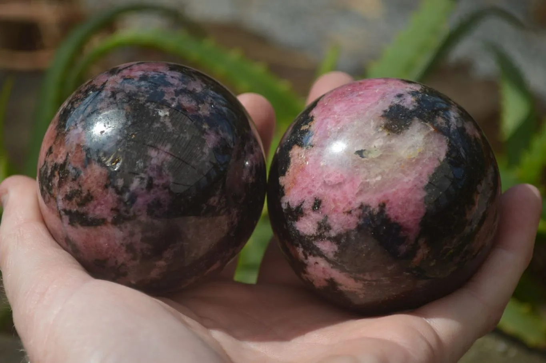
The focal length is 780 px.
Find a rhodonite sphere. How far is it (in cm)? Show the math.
Position in the image: (384, 195)
Edge pixels: (382, 78), (387, 313)
Apparent span = sqrt((387 - 382)**2 + (313 - 78)**2) = 235 px
Actual span ~ 6.4 cm
Distance from the camera = focal length * actual span / apparent span = 780 * 6.4 / 235 = 21.2 cm
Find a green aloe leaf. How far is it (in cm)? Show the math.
Position in the image: (211, 63)
Edge pixels: (106, 38), (304, 101)
Apparent span = sqrt((304 - 106)**2 + (101 - 38)**2) = 208 px
Actual span ~ 9.2 cm
Distance from the camera = focal length * actual span / apparent span = 780 * 9.2 / 208 = 34.5 cm
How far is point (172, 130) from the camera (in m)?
0.213
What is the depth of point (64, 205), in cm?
21.5
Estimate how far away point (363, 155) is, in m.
0.212
